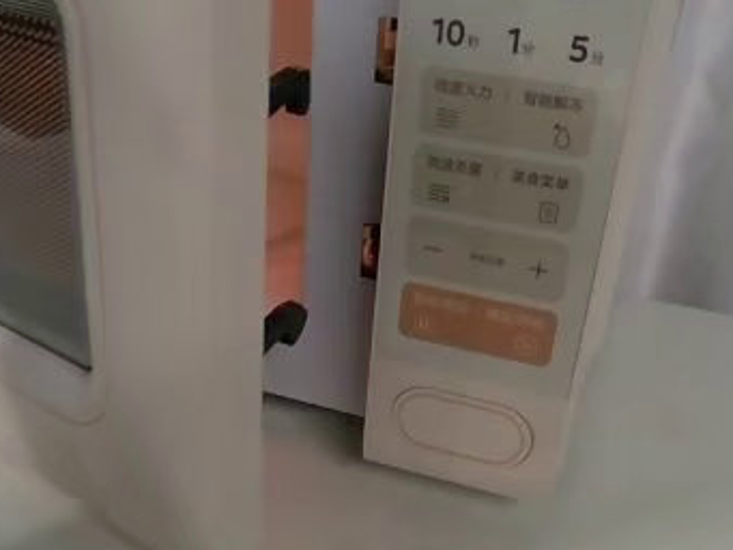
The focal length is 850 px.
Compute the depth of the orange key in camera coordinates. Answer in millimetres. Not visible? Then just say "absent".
Looks like 317 mm.
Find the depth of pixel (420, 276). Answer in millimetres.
It's about 316 mm away.
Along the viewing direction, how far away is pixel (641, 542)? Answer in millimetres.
Pixel (641, 542) sits about 343 mm away.
